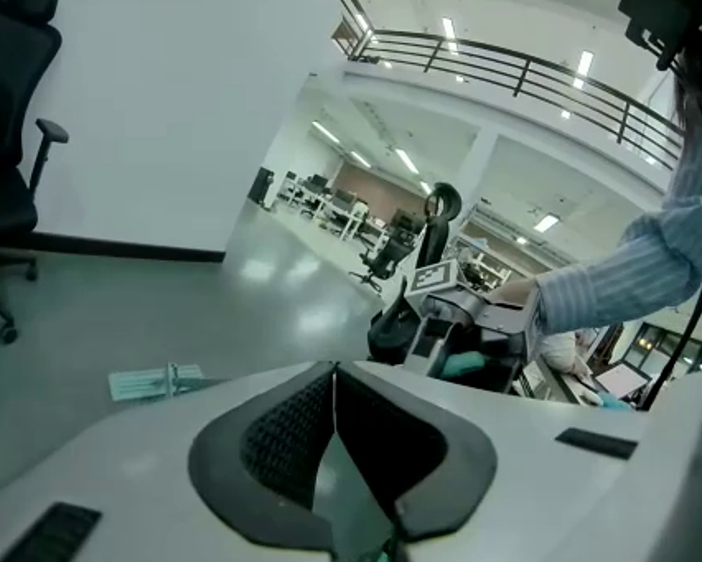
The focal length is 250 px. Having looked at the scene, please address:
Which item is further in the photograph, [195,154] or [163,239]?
[163,239]

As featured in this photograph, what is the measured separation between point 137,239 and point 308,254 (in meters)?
2.673

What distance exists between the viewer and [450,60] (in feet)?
8.742

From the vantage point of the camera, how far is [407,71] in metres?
2.853

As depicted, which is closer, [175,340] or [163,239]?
[175,340]

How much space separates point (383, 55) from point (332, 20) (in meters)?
2.856

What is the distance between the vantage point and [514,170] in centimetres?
321.7

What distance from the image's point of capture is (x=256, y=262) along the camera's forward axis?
2.340 meters

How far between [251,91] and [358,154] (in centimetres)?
558.4

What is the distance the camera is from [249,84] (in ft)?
3.626

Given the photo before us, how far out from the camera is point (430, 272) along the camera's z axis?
1.124 feet

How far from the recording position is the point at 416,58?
291.0 cm

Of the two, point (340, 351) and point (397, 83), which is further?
point (397, 83)

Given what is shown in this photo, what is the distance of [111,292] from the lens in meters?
0.911

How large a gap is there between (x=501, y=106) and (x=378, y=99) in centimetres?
183.5

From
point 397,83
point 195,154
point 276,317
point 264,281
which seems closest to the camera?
point 195,154

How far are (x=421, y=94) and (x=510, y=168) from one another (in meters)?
1.770

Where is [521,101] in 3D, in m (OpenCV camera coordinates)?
(2.171, -2.108, 2.270)

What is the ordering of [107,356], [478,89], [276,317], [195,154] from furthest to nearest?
1. [478,89]
2. [276,317]
3. [195,154]
4. [107,356]

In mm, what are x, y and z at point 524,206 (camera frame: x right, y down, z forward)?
(3456, -1347, 4265)

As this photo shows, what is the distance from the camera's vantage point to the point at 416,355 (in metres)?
0.260

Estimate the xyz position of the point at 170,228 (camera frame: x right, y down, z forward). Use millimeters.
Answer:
(-1133, -303, 1307)

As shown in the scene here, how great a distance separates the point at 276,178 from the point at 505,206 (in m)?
5.013
